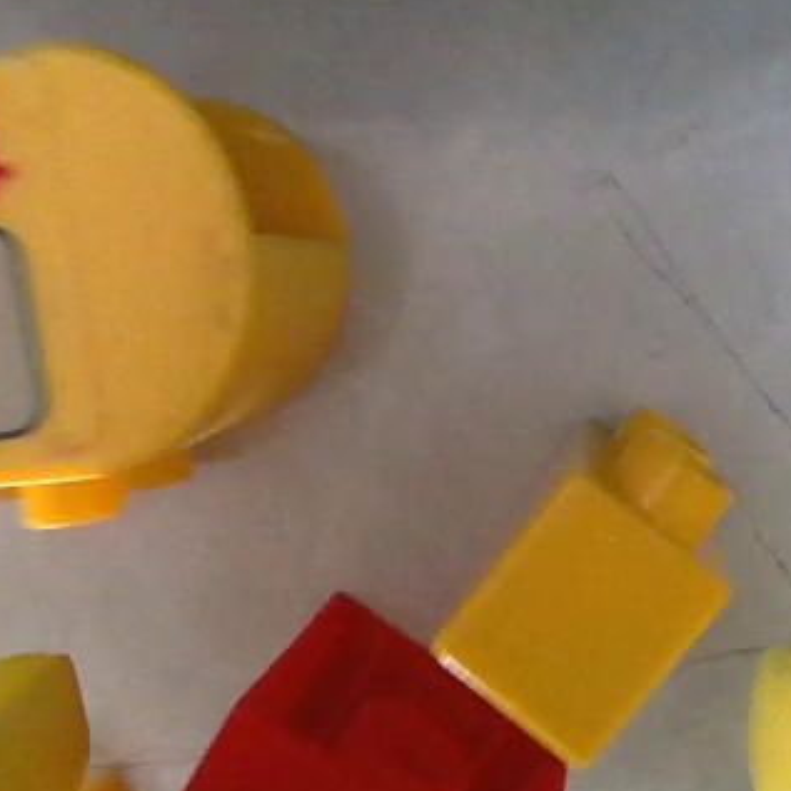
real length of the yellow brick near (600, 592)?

2.6 centimeters

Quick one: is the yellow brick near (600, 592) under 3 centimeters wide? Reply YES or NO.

YES

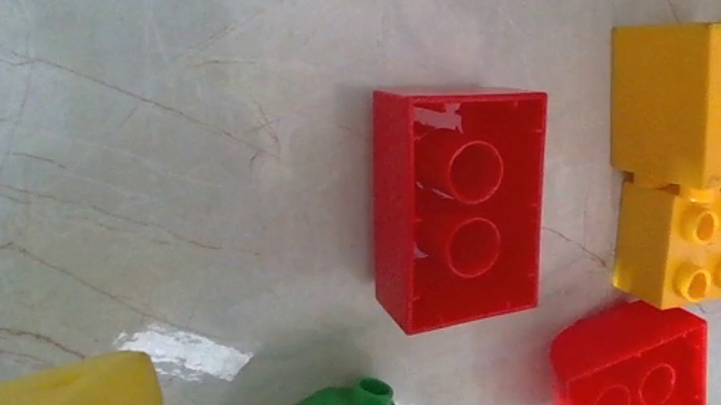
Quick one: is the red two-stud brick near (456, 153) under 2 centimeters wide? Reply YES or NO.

NO

